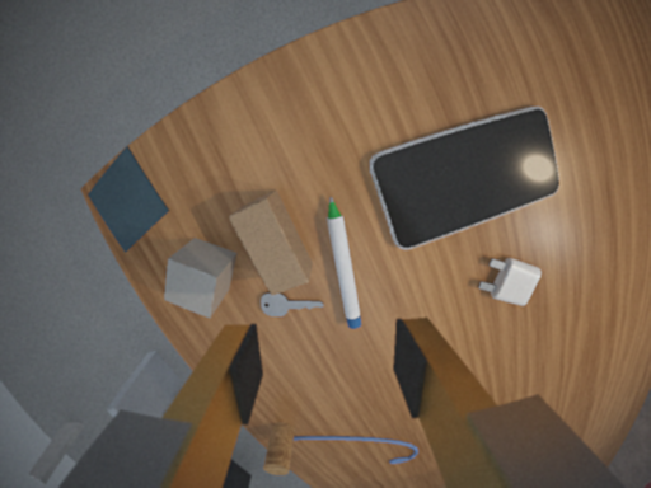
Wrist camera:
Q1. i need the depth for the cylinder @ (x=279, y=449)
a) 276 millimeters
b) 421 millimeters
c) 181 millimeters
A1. a)

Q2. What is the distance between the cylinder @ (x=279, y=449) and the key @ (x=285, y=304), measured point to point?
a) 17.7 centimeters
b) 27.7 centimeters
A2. a)

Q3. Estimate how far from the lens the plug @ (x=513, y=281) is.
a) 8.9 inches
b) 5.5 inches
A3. a)

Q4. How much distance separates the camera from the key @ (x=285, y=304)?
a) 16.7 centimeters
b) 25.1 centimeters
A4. b)

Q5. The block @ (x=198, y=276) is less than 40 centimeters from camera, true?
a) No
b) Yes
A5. b)

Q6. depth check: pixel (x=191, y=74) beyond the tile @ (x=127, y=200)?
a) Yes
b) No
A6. a)

